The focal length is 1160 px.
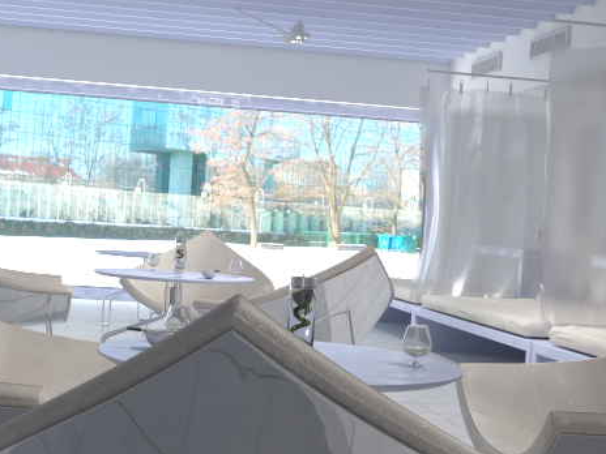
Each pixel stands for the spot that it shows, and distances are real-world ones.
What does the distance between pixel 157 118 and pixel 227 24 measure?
2.94 m

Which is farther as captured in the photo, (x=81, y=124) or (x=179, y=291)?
(x=81, y=124)

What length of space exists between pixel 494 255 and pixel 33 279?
11.6ft

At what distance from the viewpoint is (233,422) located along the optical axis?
4.23 ft

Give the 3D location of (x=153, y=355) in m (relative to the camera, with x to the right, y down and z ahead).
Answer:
(-0.17, 0.14, 1.28)

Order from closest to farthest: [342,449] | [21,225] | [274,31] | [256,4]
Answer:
1. [342,449]
2. [256,4]
3. [274,31]
4. [21,225]

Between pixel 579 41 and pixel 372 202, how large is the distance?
4894mm

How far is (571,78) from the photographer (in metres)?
6.05

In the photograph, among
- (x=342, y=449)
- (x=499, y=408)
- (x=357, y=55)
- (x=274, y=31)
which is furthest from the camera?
(x=357, y=55)

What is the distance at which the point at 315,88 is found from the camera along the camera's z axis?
35.8 feet

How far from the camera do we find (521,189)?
8.34 meters

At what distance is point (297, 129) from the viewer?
12705mm

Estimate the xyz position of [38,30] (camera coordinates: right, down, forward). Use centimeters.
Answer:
(-240, -178, 1045)

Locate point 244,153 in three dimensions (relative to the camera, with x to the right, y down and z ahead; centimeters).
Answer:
(-63, -80, 1260)

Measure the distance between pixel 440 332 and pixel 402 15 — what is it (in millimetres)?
2460

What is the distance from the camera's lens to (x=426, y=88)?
822 centimetres

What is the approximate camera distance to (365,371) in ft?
8.13

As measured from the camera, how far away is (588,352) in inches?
215

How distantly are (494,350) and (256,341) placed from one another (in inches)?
284

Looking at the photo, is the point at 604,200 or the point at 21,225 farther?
the point at 21,225

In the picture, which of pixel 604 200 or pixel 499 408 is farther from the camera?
pixel 604 200

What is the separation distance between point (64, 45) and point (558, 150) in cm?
579

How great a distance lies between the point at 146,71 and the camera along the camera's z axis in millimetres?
10635
